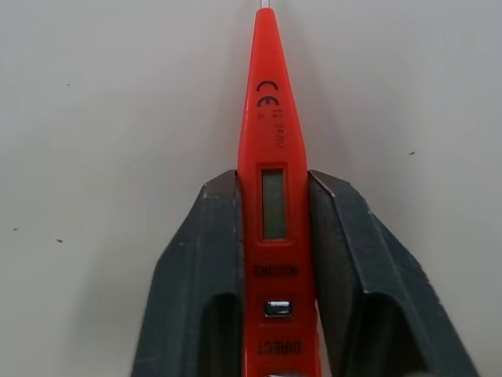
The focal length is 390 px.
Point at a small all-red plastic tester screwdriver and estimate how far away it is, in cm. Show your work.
Location: (273, 173)
Edges: (238, 178), (306, 177)
Size in the image = √((306 − 238)² + (178 − 177)²) = 68 px
Actual size ≈ 1.6 cm
Distance from the camera = focal length × actual size ÷ size in the image = 390 × 1.6 ÷ 68 = 9.2 cm
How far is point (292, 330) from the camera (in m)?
0.08
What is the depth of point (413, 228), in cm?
9.9
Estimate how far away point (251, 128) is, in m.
0.09
